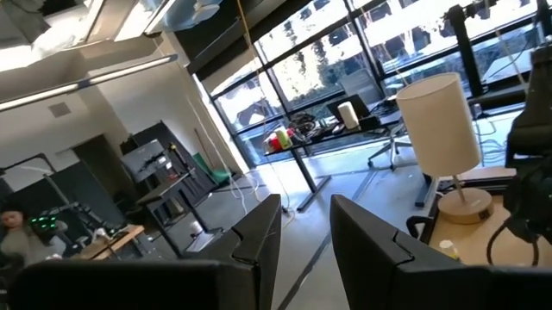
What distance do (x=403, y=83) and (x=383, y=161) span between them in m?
0.973

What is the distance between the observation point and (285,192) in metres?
3.922

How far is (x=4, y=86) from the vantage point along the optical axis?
10.953 ft

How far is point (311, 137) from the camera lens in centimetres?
268.9

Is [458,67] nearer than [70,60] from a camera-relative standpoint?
Yes

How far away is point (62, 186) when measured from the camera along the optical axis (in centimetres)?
302.0

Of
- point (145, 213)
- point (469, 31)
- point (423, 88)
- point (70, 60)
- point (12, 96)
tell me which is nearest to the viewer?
point (423, 88)

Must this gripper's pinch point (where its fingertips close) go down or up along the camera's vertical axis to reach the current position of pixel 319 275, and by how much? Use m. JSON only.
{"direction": "down", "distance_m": 0.884}

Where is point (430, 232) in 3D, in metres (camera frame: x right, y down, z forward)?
(0.453, 0.224, 0.825)

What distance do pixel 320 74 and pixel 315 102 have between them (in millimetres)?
450

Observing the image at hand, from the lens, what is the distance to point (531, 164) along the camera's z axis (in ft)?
1.550

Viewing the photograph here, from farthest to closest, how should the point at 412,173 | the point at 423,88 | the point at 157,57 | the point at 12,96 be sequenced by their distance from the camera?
the point at 157,57 > the point at 12,96 > the point at 412,173 > the point at 423,88

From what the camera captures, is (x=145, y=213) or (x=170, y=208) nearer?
(x=145, y=213)

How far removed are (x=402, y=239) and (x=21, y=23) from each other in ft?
10.347

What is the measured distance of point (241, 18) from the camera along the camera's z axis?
4.018 metres

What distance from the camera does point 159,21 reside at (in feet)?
11.528

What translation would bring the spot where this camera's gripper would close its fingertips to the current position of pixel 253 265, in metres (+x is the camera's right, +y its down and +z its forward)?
(-0.015, 0.003, -0.052)

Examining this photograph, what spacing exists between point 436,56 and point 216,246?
3658 mm

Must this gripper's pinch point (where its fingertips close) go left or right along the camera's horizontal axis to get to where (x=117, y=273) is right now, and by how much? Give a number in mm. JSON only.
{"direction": "left", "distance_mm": 30}

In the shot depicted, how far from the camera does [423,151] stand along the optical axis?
2.521ft

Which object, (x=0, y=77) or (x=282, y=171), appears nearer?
(x=0, y=77)

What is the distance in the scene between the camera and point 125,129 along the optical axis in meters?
4.539

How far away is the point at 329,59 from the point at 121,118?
11.169 feet

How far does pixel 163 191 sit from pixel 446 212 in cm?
276.5

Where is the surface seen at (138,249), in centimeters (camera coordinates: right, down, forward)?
(-143.8, 94.0, 284.5)

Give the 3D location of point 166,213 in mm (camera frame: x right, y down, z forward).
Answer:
(-1781, 875, 4402)

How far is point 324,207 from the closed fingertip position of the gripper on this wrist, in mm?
3005
